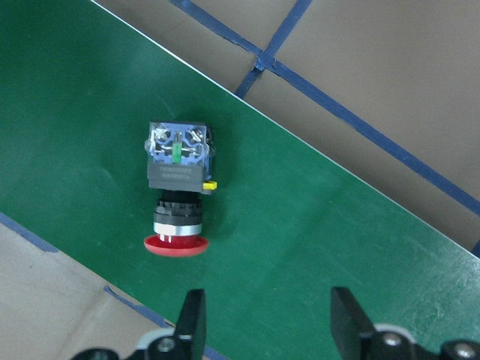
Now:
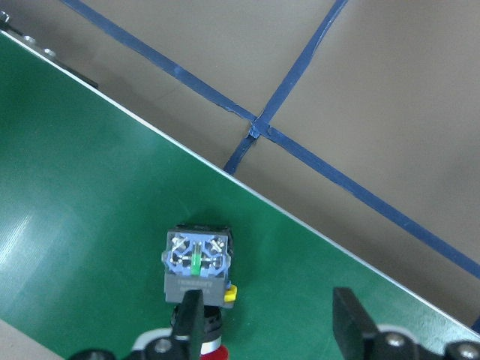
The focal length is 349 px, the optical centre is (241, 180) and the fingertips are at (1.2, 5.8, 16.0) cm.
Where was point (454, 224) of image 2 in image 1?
[452, 159]
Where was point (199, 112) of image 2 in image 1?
[206, 45]
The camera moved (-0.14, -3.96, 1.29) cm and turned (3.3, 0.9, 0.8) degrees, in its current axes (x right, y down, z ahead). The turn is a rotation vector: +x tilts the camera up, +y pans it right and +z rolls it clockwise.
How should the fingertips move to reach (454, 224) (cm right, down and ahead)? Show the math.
Match in image 1: (452, 159)
Lens distortion: small
Without the rotation = (452, 159) rotated by (-3.3, -0.9, -0.8) degrees = (444, 176)
Disparity in y = 176 - 224 = -48 px
Pixels from centre = 176 - 180 = -4 px
Depth = (focal length * move down - pixels from centre * move ahead) / disparity = (349 * (-3.96) - (-4) * 1.29) / (-48) = (-1382.04 - (-5.16)) / (-48) = -1376.88 / (-48) = 28.7 cm
Right of the camera = (x - centre x) * depth / focal length = (454 - 241) * 28.7 / 349 = 17.5 cm
Down from the camera = (y - centre y) * depth / focal length = (224 - 180) * 28.7 / 349 = 3.6 cm
Offset = (right, down, depth) - fingertips = (17.5, 3.6, 28.7) - (1.2, 5.8, 16.0) = (16.3, -2.2, 12.7) cm
Between the fingers? no
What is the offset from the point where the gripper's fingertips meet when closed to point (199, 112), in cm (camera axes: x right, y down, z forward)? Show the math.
Match in image 1: (206, 45)
Lens distortion: small
Without the rotation = (206, 45) rotated by (-3.3, -0.9, -0.8) degrees = (200, 68)
Disparity in y = 68 - 112 = -44 px
Pixels from centre = 68 - 180 = -112 px
Depth = (focal length * move down - pixels from centre * move ahead) / disparity = (349 * (-3.96) - (-112) * 1.29) / (-44) = (-1382.04 - (-144.48)) / (-44) = -1237.56 / (-44) = 28.1 cm
Right of the camera = (x - centre x) * depth / focal length = (199 - 241) * 28.1 / 349 = -3.4 cm
Down from the camera = (y - centre y) * depth / focal length = (112 - 180) * 28.1 / 349 = -5.5 cm
Offset = (right, down, depth) - fingertips = (-3.4, -5.5, 28.1) - (1.2, 5.8, 16.0) = (-4.6, -11.3, 12.1) cm
Between the fingers? no
